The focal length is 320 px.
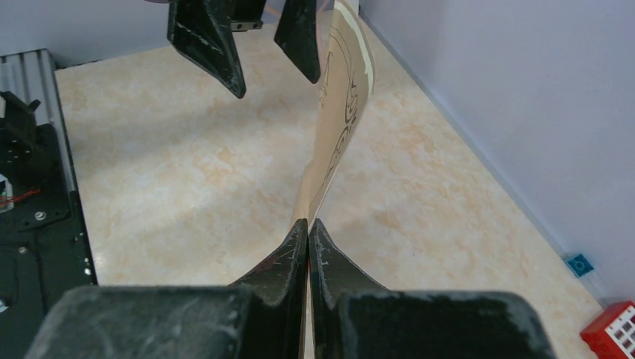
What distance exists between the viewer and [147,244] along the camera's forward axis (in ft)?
1.646

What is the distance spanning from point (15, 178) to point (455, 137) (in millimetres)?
777

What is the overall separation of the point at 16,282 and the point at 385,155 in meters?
0.617

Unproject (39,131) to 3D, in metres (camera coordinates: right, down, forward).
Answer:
(-0.494, -0.090, 0.567)

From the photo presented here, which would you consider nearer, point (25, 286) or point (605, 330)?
point (25, 286)

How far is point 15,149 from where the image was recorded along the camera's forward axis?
0.442m

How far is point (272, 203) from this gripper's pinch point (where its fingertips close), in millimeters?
418

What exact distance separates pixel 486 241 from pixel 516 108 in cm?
24.7

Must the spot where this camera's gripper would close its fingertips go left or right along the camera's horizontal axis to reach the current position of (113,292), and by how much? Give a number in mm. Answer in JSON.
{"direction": "left", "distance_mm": 17}

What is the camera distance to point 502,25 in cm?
55.3

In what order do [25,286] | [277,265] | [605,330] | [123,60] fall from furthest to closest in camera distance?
[123,60] > [605,330] > [25,286] > [277,265]

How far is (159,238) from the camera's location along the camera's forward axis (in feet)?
1.670

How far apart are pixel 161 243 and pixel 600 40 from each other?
2.302 feet

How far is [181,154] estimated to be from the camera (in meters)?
0.585

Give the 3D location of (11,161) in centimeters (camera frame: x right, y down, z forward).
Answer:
(-43.2, -2.9, 45.2)

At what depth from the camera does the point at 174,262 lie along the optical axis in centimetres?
49.4

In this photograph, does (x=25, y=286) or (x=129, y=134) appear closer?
(x=25, y=286)

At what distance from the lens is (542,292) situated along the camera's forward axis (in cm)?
53.8

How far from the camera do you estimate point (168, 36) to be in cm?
27.5

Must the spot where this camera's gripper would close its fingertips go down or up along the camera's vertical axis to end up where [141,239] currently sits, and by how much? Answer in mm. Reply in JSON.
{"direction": "down", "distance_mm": 71}

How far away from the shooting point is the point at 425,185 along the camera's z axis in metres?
0.613

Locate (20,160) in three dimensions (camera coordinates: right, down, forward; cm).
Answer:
(-42.9, -3.1, 46.2)

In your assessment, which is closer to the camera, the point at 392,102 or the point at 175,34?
the point at 175,34

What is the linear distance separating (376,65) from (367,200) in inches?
14.03

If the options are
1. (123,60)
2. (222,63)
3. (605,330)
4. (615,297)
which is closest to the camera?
(222,63)

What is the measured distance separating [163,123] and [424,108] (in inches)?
21.30

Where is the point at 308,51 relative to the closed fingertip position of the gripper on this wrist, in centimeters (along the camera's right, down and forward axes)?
(-0.5, -15.1, 17.5)
